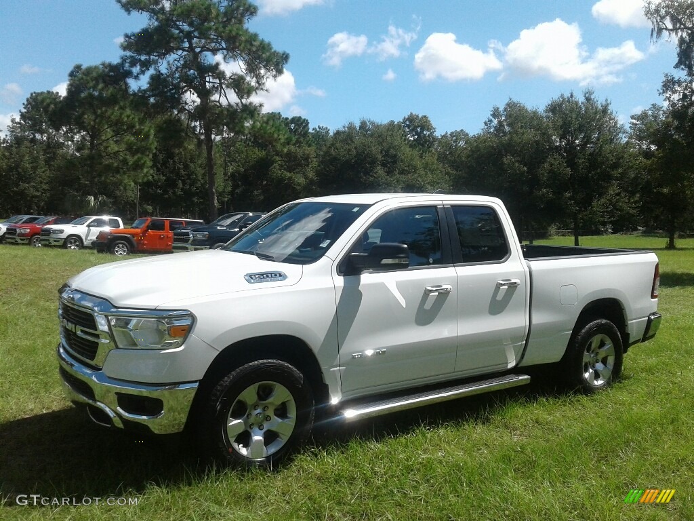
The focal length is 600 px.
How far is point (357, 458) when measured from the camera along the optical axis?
4230 millimetres

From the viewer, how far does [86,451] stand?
4.35 meters

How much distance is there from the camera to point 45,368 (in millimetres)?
6113

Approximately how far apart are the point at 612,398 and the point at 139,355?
14.3ft

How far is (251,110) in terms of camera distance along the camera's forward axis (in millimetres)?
30766

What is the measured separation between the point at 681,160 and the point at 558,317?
708 inches

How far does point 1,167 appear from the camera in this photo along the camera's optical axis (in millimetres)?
54156

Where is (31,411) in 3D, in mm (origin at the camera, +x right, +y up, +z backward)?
(-2677, -1279, -5102)

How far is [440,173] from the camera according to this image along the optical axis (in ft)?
166

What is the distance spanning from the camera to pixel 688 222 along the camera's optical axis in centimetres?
4588

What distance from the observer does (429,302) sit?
4652 mm

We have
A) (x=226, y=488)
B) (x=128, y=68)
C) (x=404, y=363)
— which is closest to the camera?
(x=226, y=488)

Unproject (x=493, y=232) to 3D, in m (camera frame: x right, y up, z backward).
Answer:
(1.29, 0.25, -5.30)

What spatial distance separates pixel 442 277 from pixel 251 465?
2017 mm

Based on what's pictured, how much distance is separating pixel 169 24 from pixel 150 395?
30.0 metres

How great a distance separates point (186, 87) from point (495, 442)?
29590 millimetres

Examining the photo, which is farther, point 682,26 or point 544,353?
point 682,26

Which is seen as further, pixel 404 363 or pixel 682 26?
pixel 682 26

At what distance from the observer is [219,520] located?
11.1 feet

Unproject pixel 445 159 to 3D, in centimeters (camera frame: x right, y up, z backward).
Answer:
(1172, 1204, -7144)

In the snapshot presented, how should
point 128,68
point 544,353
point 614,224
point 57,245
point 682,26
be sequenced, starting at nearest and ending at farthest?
1. point 544,353
2. point 682,26
3. point 57,245
4. point 128,68
5. point 614,224

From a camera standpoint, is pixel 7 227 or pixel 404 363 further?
pixel 7 227

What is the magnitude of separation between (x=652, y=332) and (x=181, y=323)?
16.4 feet
